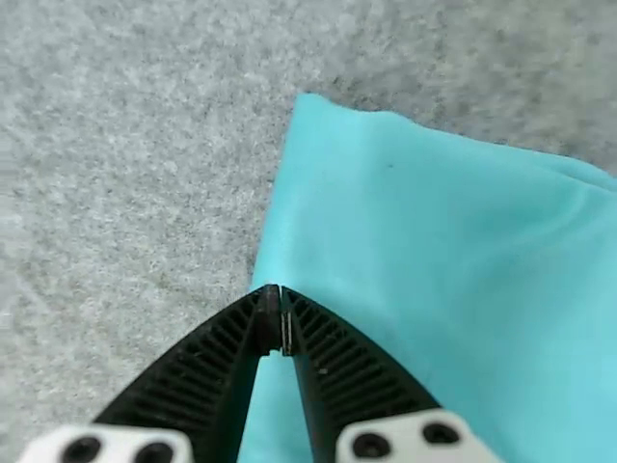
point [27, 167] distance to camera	0.150 metres.
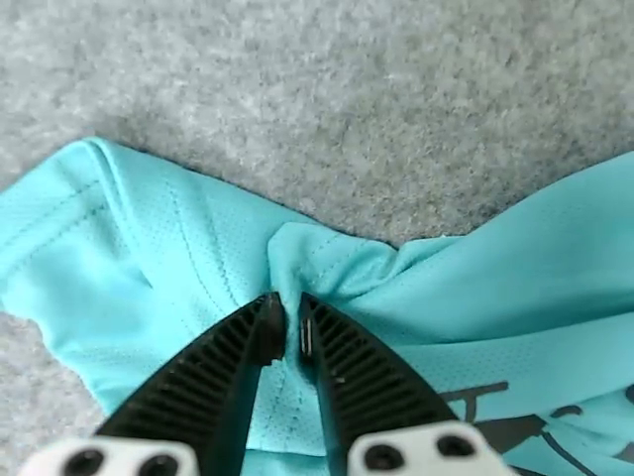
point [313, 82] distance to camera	0.116 metres.
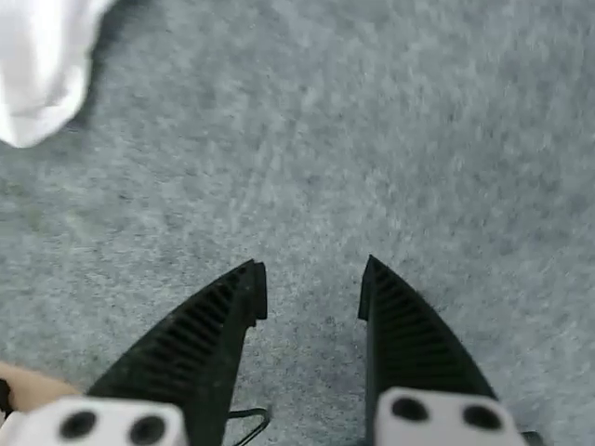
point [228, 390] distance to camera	0.102 metres.
